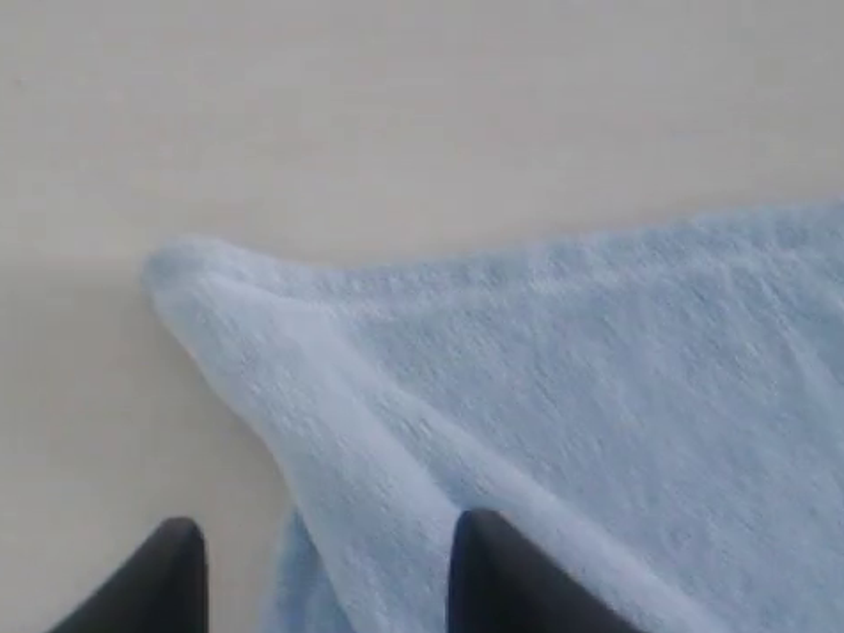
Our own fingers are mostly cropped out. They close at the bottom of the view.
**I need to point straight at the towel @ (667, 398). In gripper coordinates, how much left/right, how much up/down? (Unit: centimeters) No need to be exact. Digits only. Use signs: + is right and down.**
(13, 5)

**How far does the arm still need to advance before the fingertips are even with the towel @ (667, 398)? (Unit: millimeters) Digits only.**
218

